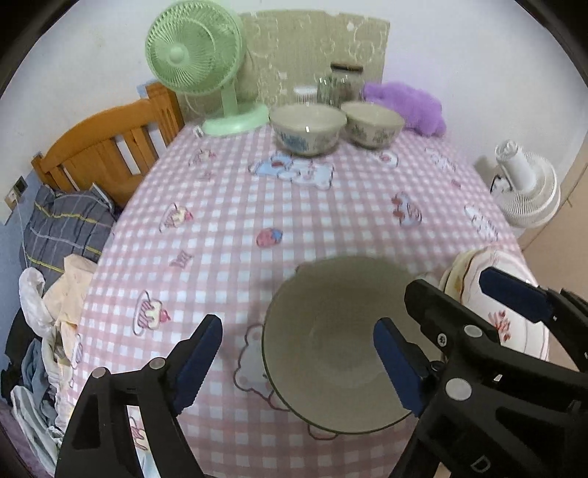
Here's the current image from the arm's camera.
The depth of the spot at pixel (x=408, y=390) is 0.066 m.
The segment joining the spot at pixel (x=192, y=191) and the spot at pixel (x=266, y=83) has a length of 0.382 m.
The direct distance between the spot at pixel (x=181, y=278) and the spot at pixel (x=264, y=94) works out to 0.520 m.
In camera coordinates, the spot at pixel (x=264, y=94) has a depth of 0.484 m.
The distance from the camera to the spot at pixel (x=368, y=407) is 0.123 m.
